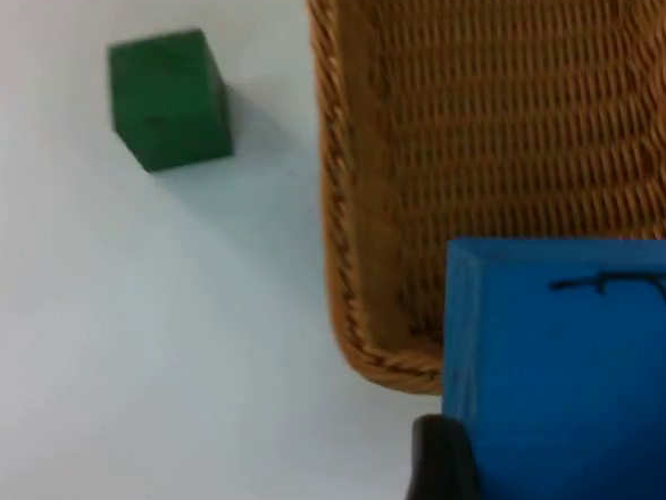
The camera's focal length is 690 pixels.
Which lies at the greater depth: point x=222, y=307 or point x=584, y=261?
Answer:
Point x=222, y=307
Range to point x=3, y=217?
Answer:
37.6 cm
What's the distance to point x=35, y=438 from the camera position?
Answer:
33.1 cm
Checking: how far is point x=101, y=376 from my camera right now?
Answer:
34.0 cm
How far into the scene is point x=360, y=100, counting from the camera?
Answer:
33.4 cm
